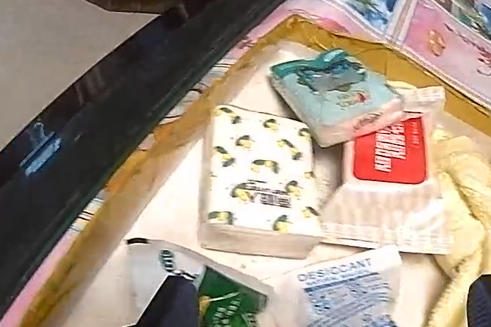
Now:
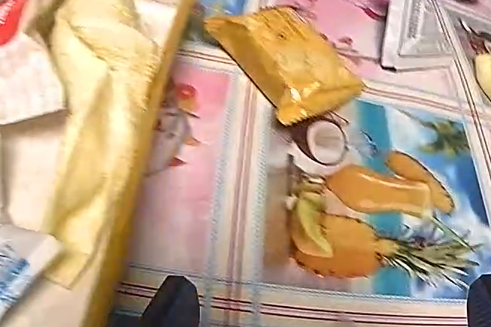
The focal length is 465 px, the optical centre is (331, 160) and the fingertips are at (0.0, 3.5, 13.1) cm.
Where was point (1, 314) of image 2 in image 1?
out of view
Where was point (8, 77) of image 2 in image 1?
[408, 212]
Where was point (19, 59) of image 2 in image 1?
[421, 199]
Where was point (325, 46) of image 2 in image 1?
out of view
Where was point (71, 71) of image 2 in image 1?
[452, 222]
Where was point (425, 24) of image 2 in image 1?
out of view
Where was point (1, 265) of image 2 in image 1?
out of view
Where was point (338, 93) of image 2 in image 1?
out of view
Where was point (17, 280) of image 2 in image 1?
out of view
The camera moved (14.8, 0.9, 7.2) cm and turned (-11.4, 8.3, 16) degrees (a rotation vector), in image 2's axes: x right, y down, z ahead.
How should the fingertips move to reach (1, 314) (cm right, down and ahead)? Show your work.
Same point in image 1: out of view, so can't triangulate
Estimated depth: about 12.9 cm
Right of the camera: about -11.9 cm
Down from the camera: about 5.5 cm
From the fingertips = (right, down, depth) - fingertips = (-11.9, 5.5, 12.9) - (0.0, 3.5, 13.1) = (-11.9, 2.0, -0.2) cm
If I closed now, would that point be between the fingertips? no
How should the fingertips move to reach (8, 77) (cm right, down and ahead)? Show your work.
Same point in image 1: (408, 212)
Lens distortion: too large to triangulate
Estimated depth: about 16.6 cm
Right of the camera: about -14.2 cm
Down from the camera: about -3.7 cm
From the fingertips = (right, down, depth) - fingertips = (-14.2, -3.7, 16.6) - (0.0, 3.5, 13.1) = (-14.2, -7.2, 3.5) cm
If I closed now, would that point be between the fingertips? no
